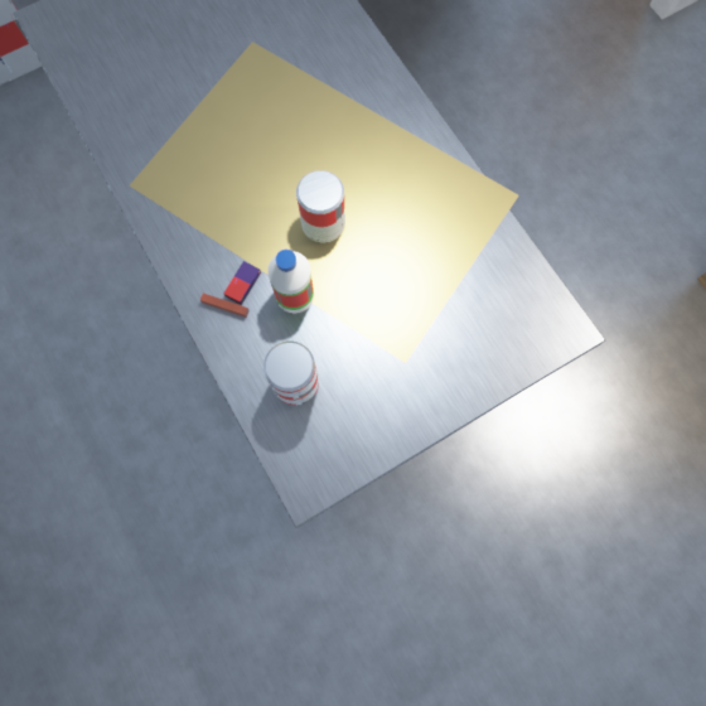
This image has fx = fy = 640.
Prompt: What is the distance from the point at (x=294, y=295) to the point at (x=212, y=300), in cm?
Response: ~15.3 centimetres

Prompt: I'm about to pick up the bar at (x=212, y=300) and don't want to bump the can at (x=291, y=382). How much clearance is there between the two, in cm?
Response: ~9.9 centimetres

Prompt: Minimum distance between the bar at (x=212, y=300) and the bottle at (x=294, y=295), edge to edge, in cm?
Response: ~4.7 centimetres

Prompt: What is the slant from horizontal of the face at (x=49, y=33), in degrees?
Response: ~0 degrees

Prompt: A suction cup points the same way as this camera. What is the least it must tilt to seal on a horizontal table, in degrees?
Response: ~16 degrees

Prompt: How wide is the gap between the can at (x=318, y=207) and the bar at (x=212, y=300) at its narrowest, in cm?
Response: ~15.9 centimetres

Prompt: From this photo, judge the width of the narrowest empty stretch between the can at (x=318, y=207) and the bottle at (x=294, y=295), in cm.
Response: ~6.7 centimetres

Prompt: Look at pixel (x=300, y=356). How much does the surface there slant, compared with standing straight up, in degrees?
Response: ~89 degrees

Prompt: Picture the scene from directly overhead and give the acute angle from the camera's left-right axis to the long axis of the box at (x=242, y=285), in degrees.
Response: ~62 degrees

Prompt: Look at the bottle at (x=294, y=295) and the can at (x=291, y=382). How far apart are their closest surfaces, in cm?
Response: ~7.9 centimetres

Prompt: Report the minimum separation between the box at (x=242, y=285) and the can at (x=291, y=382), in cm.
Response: ~12.1 centimetres

